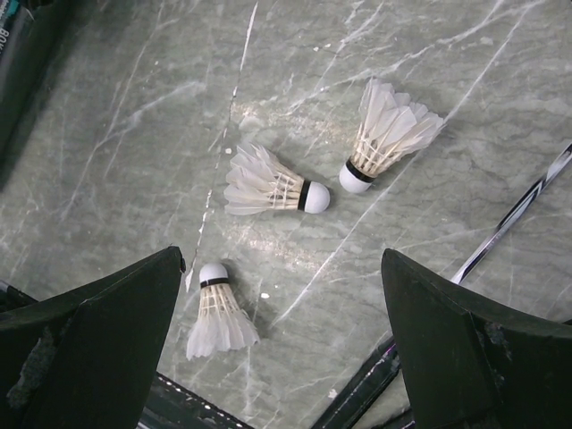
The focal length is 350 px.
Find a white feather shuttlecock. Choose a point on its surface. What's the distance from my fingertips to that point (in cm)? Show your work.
Where the fingertips would meet: at (280, 256), depth ~ 14.9 cm
White feather shuttlecock: at (223, 328), depth ~ 29.8 cm
Forward = object depth - fingertip depth = 29.8 - 14.9 = 14.9 cm
Right of the fingertips ~ -5.3 cm
Down from the fingertips ~ 8.0 cm
Distance = sqrt(forward**2 + right**2 + down**2) = sqrt(14.9**2 + (-5.3)**2 + 8.0**2) = 17.7 cm
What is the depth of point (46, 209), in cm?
43.5
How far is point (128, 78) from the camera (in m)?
0.378
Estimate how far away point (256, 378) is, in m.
0.341
